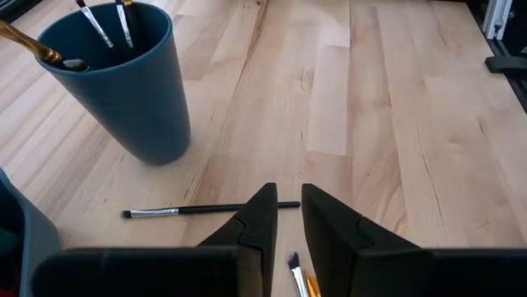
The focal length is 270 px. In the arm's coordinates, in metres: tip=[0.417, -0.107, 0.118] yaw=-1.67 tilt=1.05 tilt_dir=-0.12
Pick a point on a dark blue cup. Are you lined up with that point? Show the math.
Dark blue cup: at (130, 94)
Going straight down, the gripper lands at: (275, 278)
Error right in the image: about -0.101 m
Error up in the image: about 0.088 m
Image right, in the arm's axes = (cos(yaw), sin(yaw)) = (cos(-1.67), sin(-1.67)) = (-0.099, -0.995)
Image up, in the arm's axes = (-sin(yaw), cos(yaw)) = (0.995, -0.099)
Move = error right * image right + error up * image up = -0.101 * (-0.099, -0.995) + 0.088 * (0.995, -0.099) = (0.098, 0.092) m
New position = tip + move = (0.417, -0.107) + (0.098, 0.092) = (0.515, -0.015) m
Distance to move = sqrt(0.098^2 + 0.092^2) = 0.134 m
Lined up (within 0.02 m)? 0.134 >= 0.02, so no
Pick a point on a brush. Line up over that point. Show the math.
Brush: at (293, 261)
Going straight down, the gripper lands at: (275, 278)
Error right in the image: about 0.014 m
Error up in the image: about 0.012 m
Image right, in the arm's axes = (cos(yaw), sin(yaw)) = (cos(-1.67), sin(-1.67)) = (-0.099, -0.995)
Image up, in the arm's axes = (-sin(yaw), cos(yaw)) = (0.995, -0.099)
Move = error right * image right + error up * image up = 0.014 * (-0.099, -0.995) + 0.012 * (0.995, -0.099) = (0.011, -0.015) m
New position = tip + move = (0.417, -0.107) + (0.011, -0.015) = (0.428, -0.122) m
Distance to move = sqrt(0.011^2 + (-0.015)^2) = 0.019 m
Already lined up (within 0.02 m)? 0.019 < 0.02, so yes
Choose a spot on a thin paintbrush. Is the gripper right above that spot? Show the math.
Thin paintbrush: at (293, 205)
Going straight down, the gripper lands at: (275, 278)
Error right in the image: about 0.017 m
Error up in the image: about 0.060 m
Image right, in the arm's axes = (cos(yaw), sin(yaw)) = (cos(-1.67), sin(-1.67)) = (-0.099, -0.995)
Image up, in the arm's axes = (-sin(yaw), cos(yaw)) = (0.995, -0.099)
Move = error right * image right + error up * image up = 0.017 * (-0.099, -0.995) + 0.060 * (0.995, -0.099) = (0.058, -0.023) m
New position = tip + move = (0.417, -0.107) + (0.058, -0.023) = (0.475, -0.130) m
Distance to move = sqrt(0.058^2 + (-0.023)^2) = 0.062 m
Lined up (within 0.02 m)? 0.062 >= 0.02, so no
